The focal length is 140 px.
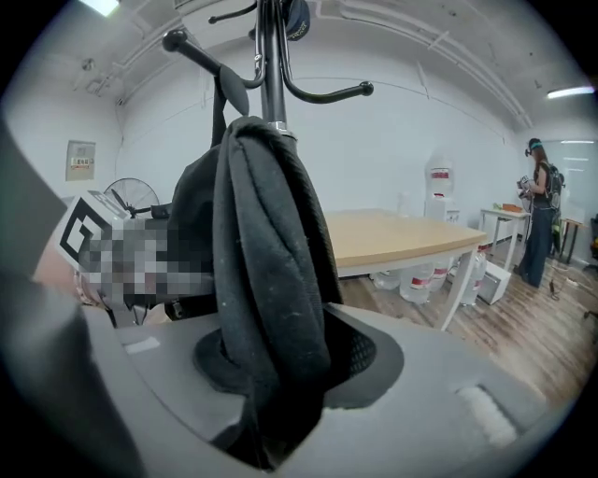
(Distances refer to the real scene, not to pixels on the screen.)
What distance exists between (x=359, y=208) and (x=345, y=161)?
451 mm

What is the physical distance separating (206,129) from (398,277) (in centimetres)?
238.8

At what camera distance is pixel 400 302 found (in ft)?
3.38

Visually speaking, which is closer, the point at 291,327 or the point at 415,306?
the point at 291,327

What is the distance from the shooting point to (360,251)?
0.35m

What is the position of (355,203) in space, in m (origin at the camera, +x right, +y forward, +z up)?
(0.515, 1.257, 0.280)

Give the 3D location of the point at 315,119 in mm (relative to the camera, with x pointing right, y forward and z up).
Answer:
(133, 1066, 1029)

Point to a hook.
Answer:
[174, 40]

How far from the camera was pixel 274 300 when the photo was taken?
6.4cm

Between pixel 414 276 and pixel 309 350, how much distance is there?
1.32 m

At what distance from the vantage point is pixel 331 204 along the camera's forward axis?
4.145ft

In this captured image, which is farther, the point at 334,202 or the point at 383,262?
the point at 334,202

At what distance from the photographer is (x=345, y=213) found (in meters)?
1.06

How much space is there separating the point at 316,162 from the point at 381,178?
64.3 centimetres

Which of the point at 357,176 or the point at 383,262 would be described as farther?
the point at 357,176

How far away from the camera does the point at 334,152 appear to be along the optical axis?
3.746ft

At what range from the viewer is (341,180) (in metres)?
1.20

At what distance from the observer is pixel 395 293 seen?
1135 mm
